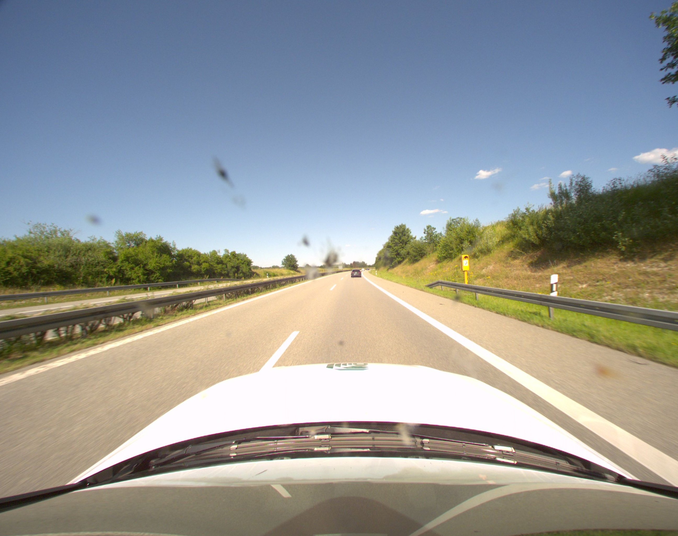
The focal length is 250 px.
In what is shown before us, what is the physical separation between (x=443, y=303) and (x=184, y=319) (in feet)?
31.2

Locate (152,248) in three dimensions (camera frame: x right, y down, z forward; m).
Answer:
(-22.86, -2.17, 30.40)

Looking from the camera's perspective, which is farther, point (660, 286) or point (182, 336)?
point (660, 286)

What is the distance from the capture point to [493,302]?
9.29 metres

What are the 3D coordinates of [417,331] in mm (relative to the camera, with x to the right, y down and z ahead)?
(1761, 1534, 6082)

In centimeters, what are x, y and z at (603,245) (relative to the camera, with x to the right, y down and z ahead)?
(1214, -95, 1185)

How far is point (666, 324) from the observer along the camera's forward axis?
422 centimetres

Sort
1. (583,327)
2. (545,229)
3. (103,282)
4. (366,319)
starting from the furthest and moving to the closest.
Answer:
(103,282), (545,229), (366,319), (583,327)

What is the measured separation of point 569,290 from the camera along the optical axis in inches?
417

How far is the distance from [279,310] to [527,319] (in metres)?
7.75

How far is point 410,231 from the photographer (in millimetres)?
62915

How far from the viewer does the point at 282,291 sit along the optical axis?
58.5 feet

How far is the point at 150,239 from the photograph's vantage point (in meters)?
30.3

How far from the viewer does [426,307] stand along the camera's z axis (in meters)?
9.70

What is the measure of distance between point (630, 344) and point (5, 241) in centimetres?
3636

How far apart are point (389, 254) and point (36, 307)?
2301 inches

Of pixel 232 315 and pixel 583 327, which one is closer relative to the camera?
pixel 583 327

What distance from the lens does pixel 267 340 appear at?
5473 millimetres

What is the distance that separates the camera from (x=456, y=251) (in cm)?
2868

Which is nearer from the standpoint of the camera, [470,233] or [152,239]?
[470,233]

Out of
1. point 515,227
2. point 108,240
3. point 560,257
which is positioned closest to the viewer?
point 560,257

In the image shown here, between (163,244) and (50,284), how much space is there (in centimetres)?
1261

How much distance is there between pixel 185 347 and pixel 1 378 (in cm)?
232
